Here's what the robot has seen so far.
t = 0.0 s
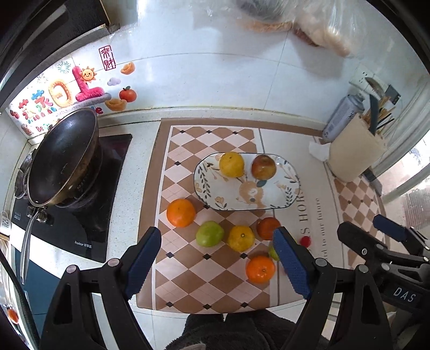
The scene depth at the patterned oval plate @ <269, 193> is 401 mm.
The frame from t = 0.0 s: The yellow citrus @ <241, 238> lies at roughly 305 mm from the camera.
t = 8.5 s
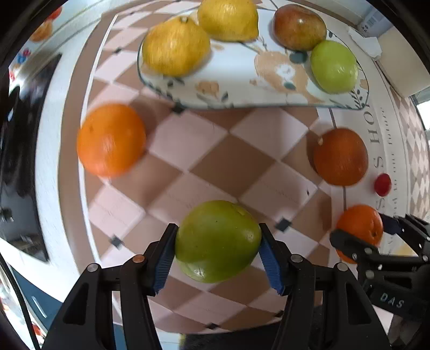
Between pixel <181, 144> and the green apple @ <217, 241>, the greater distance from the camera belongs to pixel <181, 144>.
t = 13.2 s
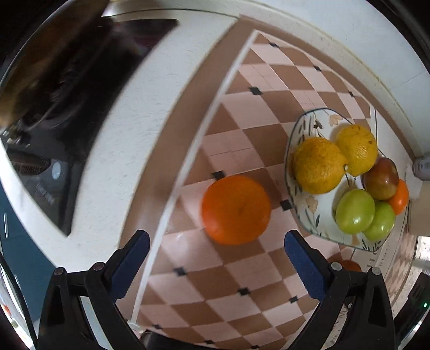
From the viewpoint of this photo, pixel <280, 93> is 181 mm away.
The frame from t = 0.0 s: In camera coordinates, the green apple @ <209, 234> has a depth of 315 mm.
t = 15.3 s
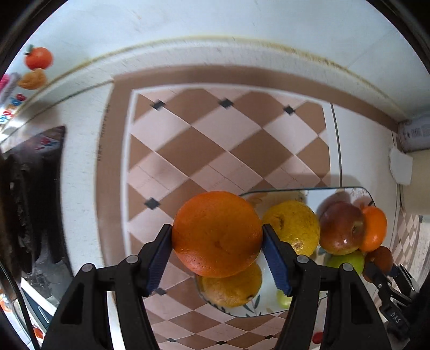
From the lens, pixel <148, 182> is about 173 mm away.
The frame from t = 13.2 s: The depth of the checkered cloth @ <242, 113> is 177 mm.
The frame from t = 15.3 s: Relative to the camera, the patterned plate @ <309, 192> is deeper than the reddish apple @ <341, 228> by 29 mm.
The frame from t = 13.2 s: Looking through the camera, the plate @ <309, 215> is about 160 mm away.
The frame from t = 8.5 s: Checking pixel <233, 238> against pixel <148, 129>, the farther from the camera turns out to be pixel <148, 129>.
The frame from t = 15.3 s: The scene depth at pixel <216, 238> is 85 mm.
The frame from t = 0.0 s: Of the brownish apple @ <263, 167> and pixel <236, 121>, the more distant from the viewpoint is pixel <236, 121>.
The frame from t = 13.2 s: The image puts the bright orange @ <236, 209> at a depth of 125 mm.
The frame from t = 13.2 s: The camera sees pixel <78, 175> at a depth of 163 mm.
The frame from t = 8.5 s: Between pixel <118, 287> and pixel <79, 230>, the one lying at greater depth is pixel <79, 230>.
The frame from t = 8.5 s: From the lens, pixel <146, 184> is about 137 mm away.
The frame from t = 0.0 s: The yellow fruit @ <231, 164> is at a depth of 370 mm.
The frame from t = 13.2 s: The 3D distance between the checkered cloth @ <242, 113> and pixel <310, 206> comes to 133 mm.
